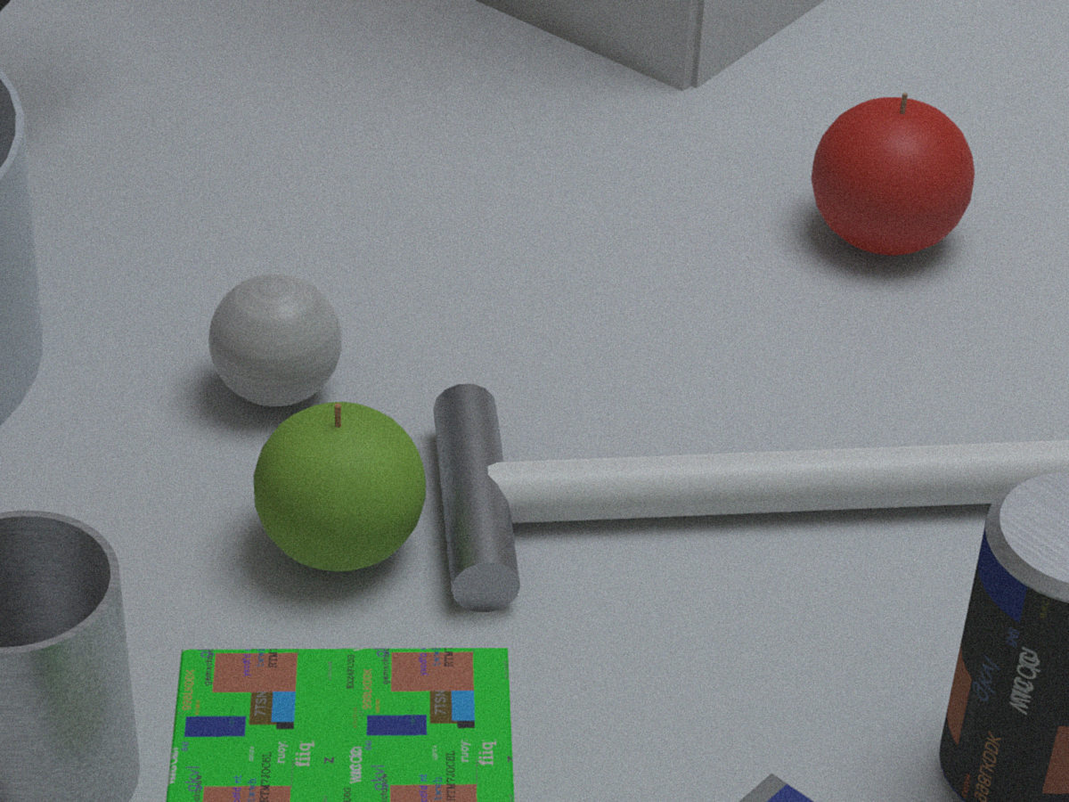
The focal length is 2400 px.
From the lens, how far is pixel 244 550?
966 mm

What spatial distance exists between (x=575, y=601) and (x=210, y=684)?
0.28 meters

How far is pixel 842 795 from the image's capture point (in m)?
0.88

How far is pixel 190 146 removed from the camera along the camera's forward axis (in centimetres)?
119.0

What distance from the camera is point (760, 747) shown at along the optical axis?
89.3 cm

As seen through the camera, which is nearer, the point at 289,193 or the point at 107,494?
the point at 107,494

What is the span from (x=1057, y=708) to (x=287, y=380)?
35.7 centimetres

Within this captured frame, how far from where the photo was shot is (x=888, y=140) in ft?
3.59

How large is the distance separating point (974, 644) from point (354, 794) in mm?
268

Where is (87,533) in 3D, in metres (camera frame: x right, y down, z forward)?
(-0.154, 0.046, 0.828)

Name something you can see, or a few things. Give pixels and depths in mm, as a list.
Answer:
- hammer (682,486): 973 mm

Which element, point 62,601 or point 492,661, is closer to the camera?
point 492,661

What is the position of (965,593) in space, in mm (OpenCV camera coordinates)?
(172, 77, 960)

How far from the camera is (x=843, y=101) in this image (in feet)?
4.08

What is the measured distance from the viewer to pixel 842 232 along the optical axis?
3.671 feet

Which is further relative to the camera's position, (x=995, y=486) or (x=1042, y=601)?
(x=995, y=486)

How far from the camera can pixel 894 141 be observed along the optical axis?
1.09 metres

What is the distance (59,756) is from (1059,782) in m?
0.35
